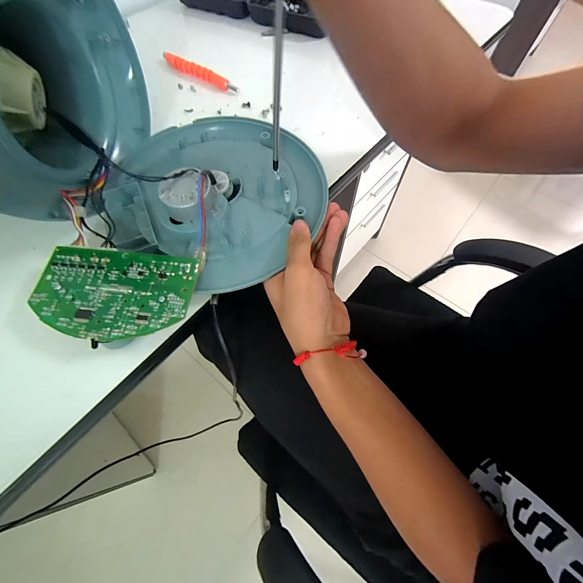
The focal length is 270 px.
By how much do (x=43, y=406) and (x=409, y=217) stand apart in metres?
1.206

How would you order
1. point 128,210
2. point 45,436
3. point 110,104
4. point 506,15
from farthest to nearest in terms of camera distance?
point 506,15
point 110,104
point 128,210
point 45,436

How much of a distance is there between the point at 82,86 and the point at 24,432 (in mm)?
364

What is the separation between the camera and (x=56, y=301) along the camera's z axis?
0.231 meters

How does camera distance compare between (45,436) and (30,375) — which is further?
(30,375)

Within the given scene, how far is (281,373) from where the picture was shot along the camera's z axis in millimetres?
380

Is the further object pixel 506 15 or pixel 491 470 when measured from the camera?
pixel 506 15

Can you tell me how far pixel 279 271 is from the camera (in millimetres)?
256

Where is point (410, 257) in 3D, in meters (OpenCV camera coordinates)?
(0.518, -0.150, 1.163)

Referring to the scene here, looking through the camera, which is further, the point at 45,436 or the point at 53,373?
the point at 53,373

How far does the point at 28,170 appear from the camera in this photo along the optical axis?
10.28 inches

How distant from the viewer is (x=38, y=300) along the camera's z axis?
23.2cm

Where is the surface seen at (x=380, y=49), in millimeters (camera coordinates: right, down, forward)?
(68, -186, 205)

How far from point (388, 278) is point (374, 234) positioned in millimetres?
570

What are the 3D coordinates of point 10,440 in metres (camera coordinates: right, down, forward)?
(-0.231, 0.122, 0.219)

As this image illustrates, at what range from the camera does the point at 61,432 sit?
21.8 cm

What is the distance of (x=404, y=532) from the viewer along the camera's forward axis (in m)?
0.225

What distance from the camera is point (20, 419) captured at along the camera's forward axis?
8.95 inches

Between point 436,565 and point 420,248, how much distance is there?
111.6 centimetres

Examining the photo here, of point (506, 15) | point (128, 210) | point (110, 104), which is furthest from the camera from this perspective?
point (506, 15)

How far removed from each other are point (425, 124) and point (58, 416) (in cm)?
41.1

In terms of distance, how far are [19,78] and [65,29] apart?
0.070 metres

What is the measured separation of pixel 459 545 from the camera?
0.199 meters
